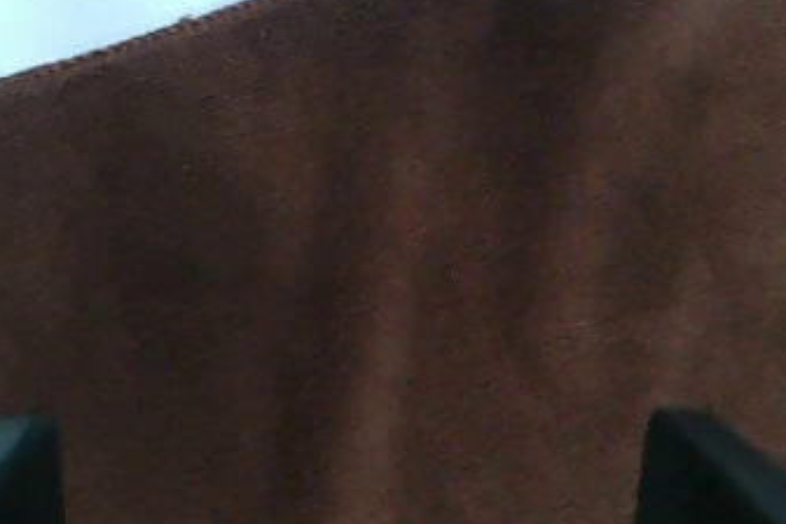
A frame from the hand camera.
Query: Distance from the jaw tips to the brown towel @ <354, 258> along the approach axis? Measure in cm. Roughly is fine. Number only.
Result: 11
